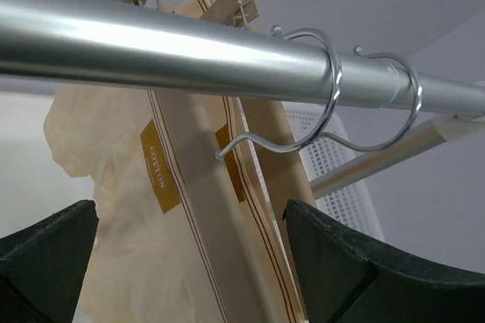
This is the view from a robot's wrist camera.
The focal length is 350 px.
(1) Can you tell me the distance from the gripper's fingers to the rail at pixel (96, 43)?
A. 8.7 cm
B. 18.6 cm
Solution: A. 8.7 cm
